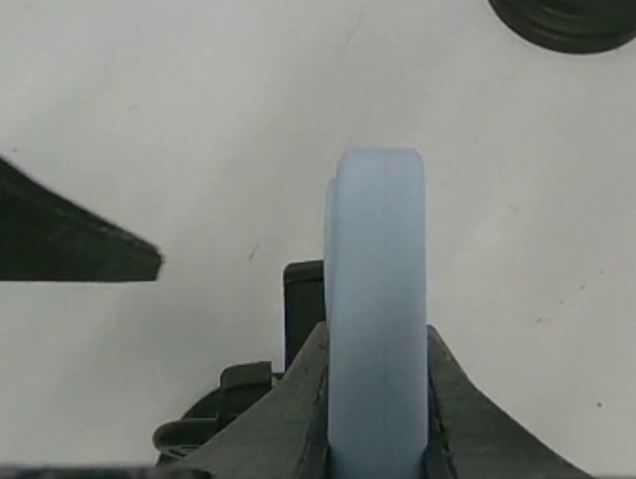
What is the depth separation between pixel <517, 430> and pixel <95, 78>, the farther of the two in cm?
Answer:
approx. 36 cm
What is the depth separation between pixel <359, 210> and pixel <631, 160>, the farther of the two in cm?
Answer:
approx. 32 cm
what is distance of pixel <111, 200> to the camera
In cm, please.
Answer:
approx. 42 cm
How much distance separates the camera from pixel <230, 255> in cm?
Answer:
approx. 40 cm
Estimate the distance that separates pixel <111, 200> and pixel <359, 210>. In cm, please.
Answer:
approx. 35 cm
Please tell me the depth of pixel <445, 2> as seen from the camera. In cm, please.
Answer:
approx. 46 cm
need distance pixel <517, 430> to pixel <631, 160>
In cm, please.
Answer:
approx. 37 cm
